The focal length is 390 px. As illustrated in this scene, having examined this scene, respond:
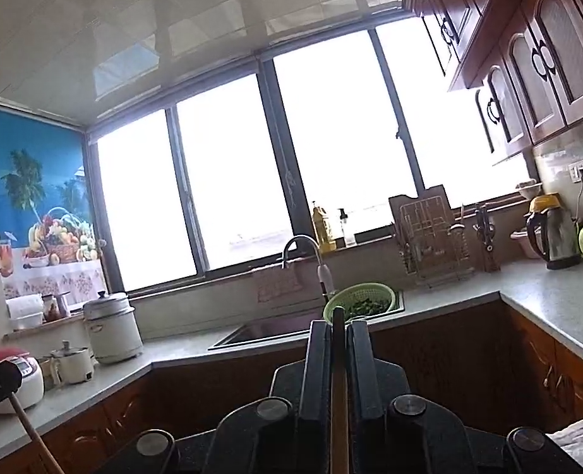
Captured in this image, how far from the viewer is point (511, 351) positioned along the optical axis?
115.7 centimetres

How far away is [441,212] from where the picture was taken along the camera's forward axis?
1.669m

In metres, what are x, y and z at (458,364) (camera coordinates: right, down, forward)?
(0.584, 0.459, 1.244)

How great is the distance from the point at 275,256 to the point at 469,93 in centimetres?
138.8

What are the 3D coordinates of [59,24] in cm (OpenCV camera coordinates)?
(-107.6, -93.2, 132.8)

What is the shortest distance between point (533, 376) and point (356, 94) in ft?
5.647

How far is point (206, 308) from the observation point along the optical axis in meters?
2.131

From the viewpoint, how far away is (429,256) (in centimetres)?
163.6

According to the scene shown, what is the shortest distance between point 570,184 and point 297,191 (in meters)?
1.433

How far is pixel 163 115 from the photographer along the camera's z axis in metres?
2.378

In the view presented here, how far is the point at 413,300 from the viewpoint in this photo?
1.471m

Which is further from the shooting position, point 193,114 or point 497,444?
point 193,114

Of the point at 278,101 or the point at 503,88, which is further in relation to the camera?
the point at 278,101

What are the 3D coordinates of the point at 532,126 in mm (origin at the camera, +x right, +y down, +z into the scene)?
(842, -395, 1147)

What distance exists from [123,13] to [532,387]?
2.171 m

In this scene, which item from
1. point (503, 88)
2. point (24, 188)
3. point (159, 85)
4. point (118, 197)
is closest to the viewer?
point (503, 88)

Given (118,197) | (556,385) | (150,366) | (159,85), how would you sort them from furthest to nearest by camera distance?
(118,197), (159,85), (150,366), (556,385)

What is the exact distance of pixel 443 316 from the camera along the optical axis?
4.123 ft

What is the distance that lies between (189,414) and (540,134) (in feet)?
5.803

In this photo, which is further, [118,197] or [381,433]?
[118,197]

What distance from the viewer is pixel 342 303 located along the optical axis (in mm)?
1702

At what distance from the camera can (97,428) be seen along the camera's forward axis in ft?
3.780

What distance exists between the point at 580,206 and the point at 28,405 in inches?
92.91
